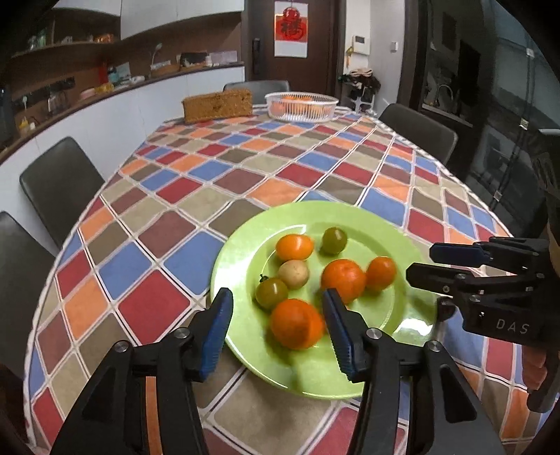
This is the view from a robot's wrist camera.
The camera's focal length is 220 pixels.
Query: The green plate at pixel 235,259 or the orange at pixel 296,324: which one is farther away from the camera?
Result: It would be the green plate.
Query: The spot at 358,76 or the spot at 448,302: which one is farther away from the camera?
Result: It would be the spot at 358,76.
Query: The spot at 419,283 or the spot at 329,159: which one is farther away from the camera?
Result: It would be the spot at 329,159.
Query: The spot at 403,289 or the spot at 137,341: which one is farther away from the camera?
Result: It would be the spot at 403,289.
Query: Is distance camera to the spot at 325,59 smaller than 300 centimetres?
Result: Yes.
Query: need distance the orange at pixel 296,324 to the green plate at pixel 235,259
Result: Estimated: 9.1 centimetres.
